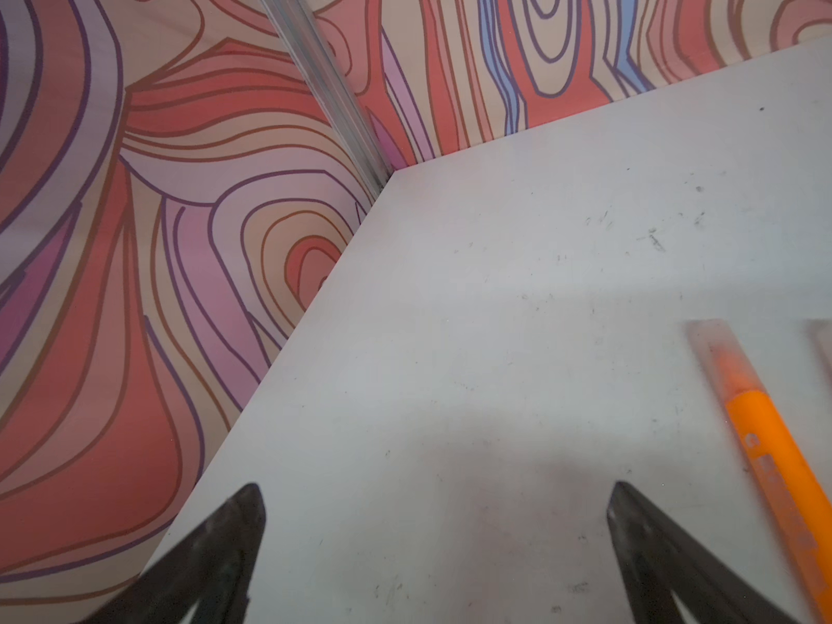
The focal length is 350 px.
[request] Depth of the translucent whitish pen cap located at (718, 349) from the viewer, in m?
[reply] I'd estimate 0.155m.
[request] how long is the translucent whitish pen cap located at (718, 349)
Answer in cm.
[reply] Maybe 3.9cm.
